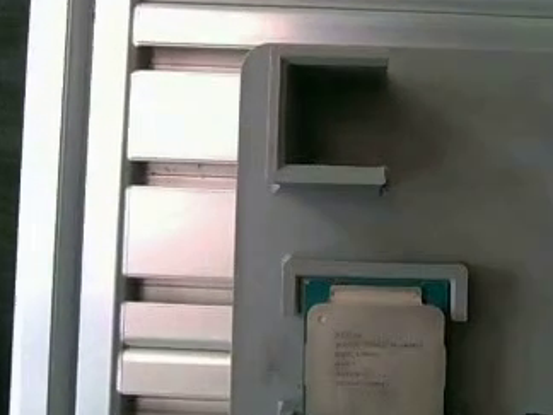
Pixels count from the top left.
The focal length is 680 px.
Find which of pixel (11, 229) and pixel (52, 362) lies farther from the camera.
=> I think pixel (11, 229).
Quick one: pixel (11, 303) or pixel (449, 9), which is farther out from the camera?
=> Pixel (11, 303) is further.
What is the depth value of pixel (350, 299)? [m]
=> Approximately 0.211m.
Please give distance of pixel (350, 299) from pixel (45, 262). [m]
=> I get 0.107m.
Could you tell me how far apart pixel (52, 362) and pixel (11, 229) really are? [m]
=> It comes to 0.958m.
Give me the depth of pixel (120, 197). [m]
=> Looks like 0.240m.
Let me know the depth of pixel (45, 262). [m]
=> That's 0.242m.
